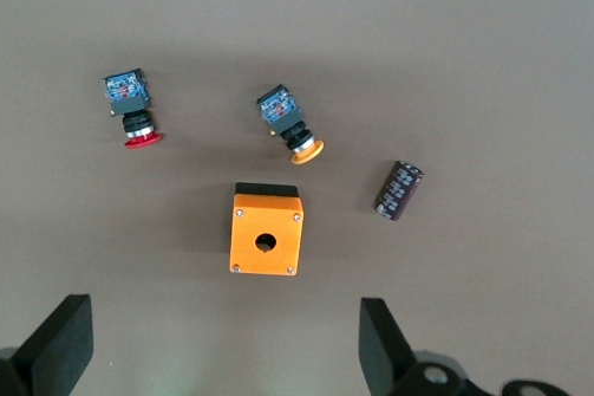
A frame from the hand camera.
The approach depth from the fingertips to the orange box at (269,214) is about 30 centimetres.
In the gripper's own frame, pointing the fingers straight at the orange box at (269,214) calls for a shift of 2 centimetres right and 5 centimetres down.
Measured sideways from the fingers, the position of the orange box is 2 centimetres right.
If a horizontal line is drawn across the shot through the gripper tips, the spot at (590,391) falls below it.
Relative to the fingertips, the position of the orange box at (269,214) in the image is higher.
